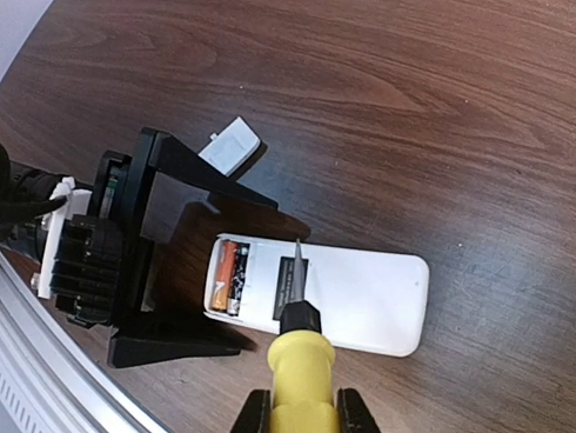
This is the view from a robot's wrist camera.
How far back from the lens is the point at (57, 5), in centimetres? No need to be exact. 50 cm
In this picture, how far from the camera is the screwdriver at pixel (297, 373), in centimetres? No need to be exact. 9 cm
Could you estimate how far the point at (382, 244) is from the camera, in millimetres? 228 mm
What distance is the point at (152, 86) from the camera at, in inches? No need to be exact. 13 in
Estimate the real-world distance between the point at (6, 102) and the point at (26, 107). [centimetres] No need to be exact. 8 cm
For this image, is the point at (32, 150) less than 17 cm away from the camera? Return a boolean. false
